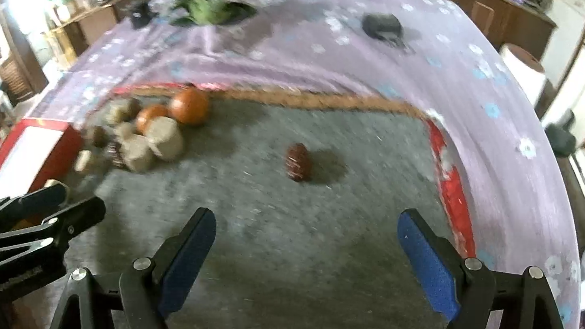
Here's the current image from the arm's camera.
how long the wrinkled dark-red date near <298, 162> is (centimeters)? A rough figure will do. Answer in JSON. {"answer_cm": 3}
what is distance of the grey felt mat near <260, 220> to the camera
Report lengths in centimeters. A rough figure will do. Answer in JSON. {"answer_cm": 15}
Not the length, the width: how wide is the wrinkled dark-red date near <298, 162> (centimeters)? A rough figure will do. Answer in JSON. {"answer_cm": 2}
